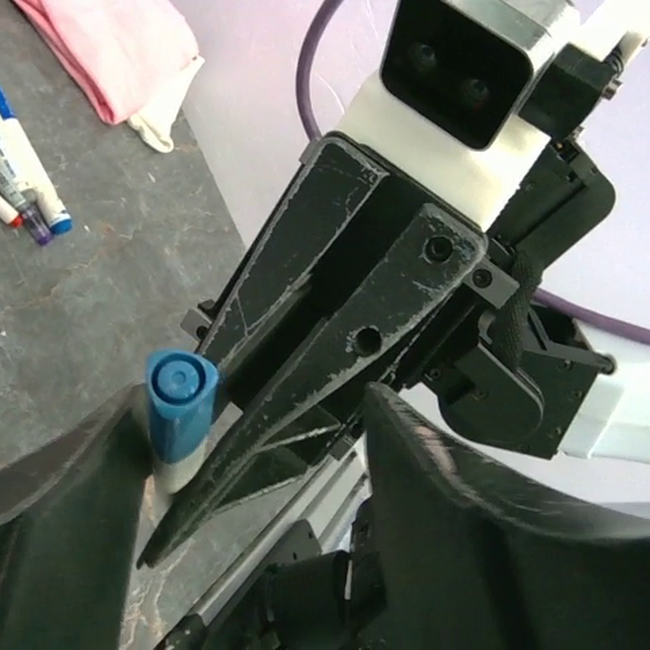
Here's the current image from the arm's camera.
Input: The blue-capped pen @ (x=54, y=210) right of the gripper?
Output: No
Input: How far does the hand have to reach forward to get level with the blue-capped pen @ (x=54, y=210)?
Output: Around 226mm
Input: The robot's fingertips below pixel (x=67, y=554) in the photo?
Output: No
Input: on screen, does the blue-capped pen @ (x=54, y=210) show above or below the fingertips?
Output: Above
